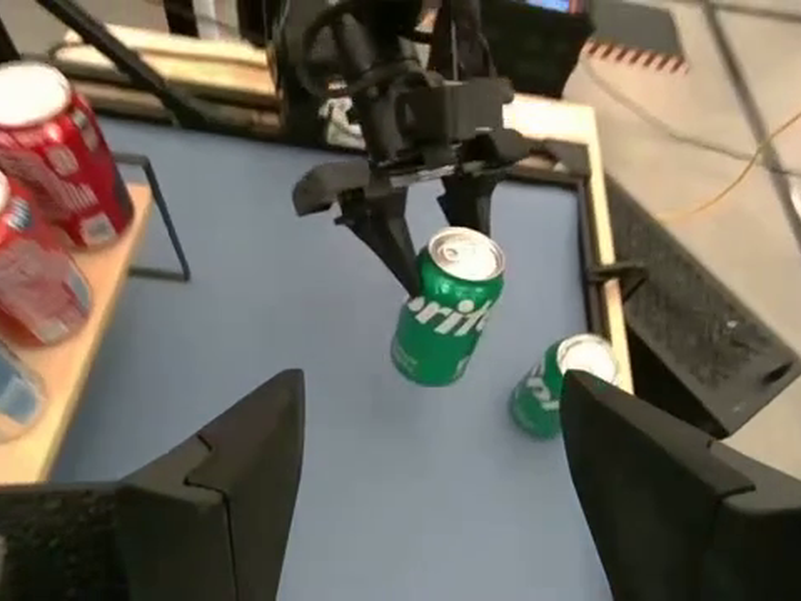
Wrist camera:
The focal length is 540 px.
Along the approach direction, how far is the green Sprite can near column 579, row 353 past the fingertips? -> 12.2 inches
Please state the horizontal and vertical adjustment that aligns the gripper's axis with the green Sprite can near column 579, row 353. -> 5.8 inches right, then 5.5 inches down
